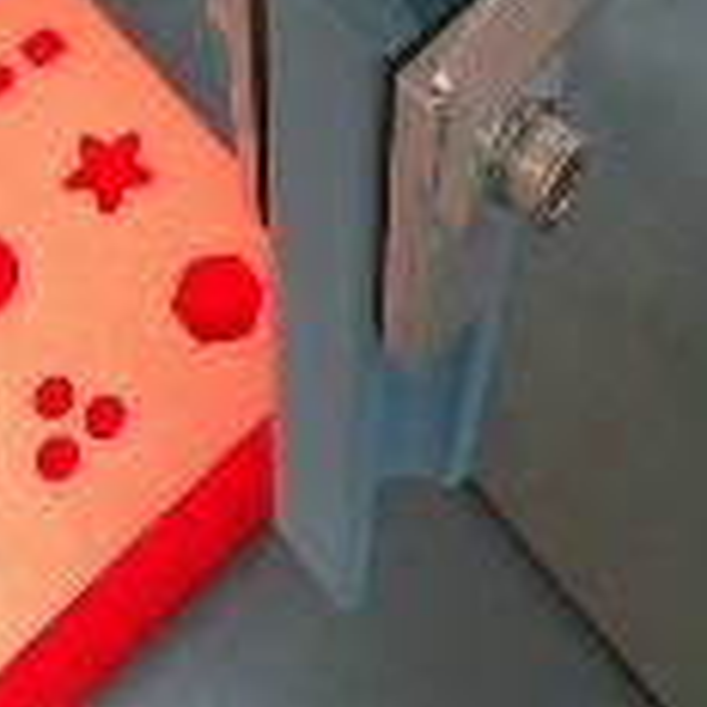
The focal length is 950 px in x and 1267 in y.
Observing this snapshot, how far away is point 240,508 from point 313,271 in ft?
0.71

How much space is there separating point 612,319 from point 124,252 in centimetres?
18.6

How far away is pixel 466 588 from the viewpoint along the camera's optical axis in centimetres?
36.7

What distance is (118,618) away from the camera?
0.33 m

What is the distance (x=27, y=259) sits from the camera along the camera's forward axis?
0.37m

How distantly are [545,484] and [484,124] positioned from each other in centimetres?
26.2

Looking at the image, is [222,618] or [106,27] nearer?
[222,618]

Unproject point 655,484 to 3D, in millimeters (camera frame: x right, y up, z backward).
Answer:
(108, -36, -343)

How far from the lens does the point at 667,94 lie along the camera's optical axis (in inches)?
13.55

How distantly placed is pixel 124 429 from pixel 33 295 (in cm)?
6.1

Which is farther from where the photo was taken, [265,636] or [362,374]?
[265,636]

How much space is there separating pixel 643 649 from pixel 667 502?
4.1 centimetres

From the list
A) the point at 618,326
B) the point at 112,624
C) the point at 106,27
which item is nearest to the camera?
the point at 112,624

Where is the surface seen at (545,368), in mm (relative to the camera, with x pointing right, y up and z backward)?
(73, -5, -365)

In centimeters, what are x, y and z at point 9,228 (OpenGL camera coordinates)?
(-13.7, 3.7, -37.4)

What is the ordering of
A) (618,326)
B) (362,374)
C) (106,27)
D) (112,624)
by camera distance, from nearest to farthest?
1. (362,374)
2. (112,624)
3. (618,326)
4. (106,27)

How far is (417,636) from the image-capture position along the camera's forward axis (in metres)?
0.36

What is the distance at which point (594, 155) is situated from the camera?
0.36 m

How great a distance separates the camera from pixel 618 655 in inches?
14.06

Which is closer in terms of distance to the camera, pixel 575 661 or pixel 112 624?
pixel 112 624

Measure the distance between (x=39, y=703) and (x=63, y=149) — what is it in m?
0.17

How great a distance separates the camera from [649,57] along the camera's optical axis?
1.141ft

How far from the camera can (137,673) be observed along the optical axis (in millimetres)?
342
